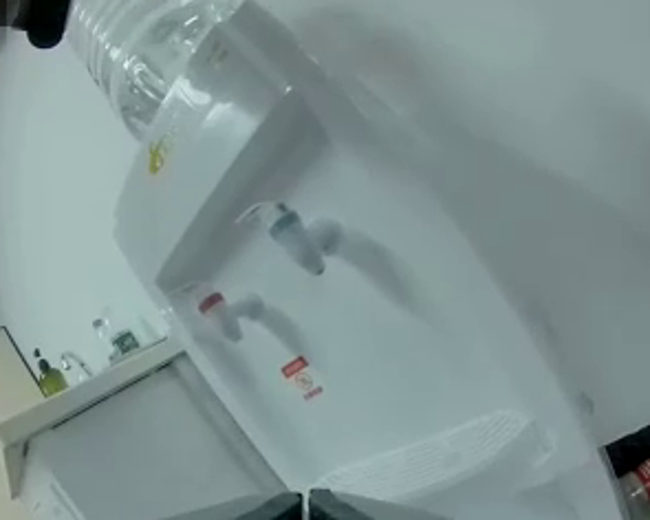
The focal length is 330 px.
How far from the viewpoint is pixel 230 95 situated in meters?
0.25

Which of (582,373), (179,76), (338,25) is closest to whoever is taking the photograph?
(179,76)

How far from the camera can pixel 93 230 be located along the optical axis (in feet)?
2.95

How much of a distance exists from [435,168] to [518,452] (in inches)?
16.51

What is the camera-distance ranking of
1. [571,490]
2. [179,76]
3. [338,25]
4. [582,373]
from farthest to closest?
[338,25]
[582,373]
[179,76]
[571,490]

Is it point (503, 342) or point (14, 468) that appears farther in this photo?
point (14, 468)

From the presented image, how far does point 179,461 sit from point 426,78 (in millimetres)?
914

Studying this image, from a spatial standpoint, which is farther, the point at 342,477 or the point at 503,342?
the point at 342,477

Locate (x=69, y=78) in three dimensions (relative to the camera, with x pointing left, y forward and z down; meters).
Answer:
(0.802, 0.875, -0.626)

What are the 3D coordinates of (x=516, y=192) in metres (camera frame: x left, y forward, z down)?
(-0.282, 0.465, -0.107)

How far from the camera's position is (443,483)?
199 millimetres

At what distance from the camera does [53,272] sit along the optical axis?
1068 millimetres

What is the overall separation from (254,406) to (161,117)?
12.01 inches

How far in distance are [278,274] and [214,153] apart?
11.9 cm

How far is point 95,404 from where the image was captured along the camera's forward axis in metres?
0.58

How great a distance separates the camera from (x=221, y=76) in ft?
0.83

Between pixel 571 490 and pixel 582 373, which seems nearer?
pixel 571 490

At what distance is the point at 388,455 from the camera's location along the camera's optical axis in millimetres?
280

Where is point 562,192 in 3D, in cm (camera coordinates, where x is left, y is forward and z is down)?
(-34.5, 43.8, -10.9)

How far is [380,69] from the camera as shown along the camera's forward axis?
520mm

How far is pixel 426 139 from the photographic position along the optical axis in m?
0.51

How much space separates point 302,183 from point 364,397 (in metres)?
0.20

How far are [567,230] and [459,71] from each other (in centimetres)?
28.3
